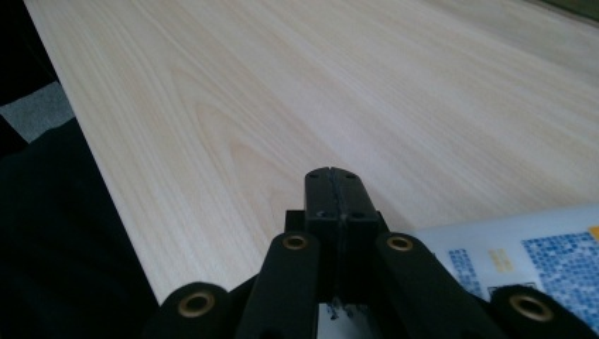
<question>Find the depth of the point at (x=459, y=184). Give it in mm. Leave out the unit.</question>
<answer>134</answer>
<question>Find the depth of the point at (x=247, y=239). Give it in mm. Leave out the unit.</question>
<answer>141</answer>
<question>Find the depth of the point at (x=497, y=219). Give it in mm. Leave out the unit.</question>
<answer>121</answer>
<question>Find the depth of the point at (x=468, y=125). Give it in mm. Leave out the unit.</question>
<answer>147</answer>
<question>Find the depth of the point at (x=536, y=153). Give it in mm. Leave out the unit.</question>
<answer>134</answer>
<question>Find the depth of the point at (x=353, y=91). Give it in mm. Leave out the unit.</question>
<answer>169</answer>
